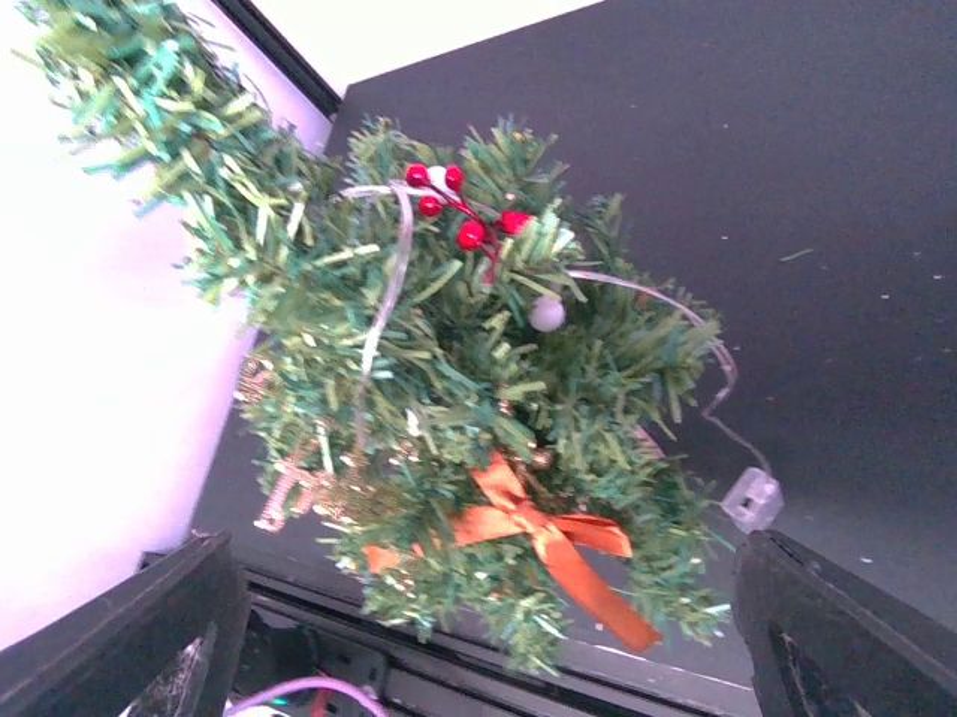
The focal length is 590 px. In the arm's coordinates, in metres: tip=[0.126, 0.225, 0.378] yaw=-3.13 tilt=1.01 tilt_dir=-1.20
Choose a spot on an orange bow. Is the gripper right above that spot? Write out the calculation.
Orange bow: pixel (546, 532)
Going straight down, the gripper lands at: (707, 617)
Offset right in the picture ≈ -0.040 m
Offset up in the picture ≈ 0.027 m
Picture right, in the arm's axes = (cos(yaw), sin(yaw)) = (cos(-3.13), sin(-3.13)) = (-1.000, -0.012)
Picture up, in the arm's axes = (-sin(yaw), cos(yaw)) = (0.012, -1.000)
Move = offset right × picture right + offset up × picture up = -0.040 × (-1.000, -0.012) + 0.027 × (0.012, -1.000) = (0.040, -0.027) m
Goal = tip + move = (0.126, 0.225) + (0.040, -0.027) = (0.166, 0.198) m
Length of the move = √(0.040² + (-0.027)²) = 0.048 m
Lined up (within 0.02 m)? 0.048 ≥ 0.02, so no
